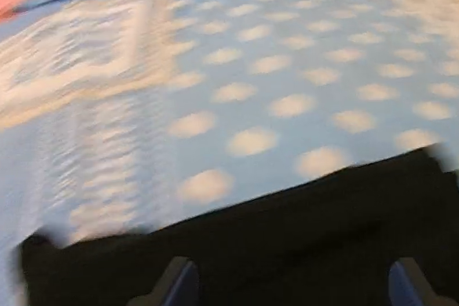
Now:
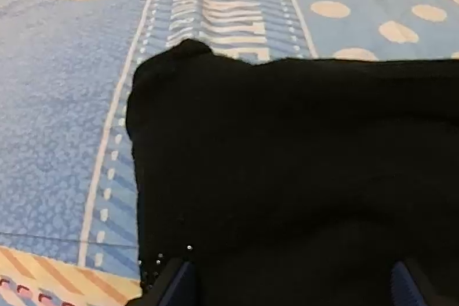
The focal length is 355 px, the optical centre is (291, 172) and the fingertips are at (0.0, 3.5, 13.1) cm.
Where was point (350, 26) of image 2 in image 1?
[208, 144]
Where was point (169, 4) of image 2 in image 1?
[58, 141]
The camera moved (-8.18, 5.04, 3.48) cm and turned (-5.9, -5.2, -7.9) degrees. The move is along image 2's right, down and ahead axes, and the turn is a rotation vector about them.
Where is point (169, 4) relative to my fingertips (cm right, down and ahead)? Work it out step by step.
Match in image 1: (58, 141)
Lens distortion: too large to triangulate
Estimated depth ≈ 25.5 cm
Right of the camera ≈ -10.0 cm
Down from the camera ≈ -13.7 cm
From the fingertips = (right, down, depth) - fingertips = (-10.0, -13.7, 25.5) - (0.0, 3.5, 13.1) = (-10.0, -17.2, 12.4) cm
Is that point where the fingertips would close? no
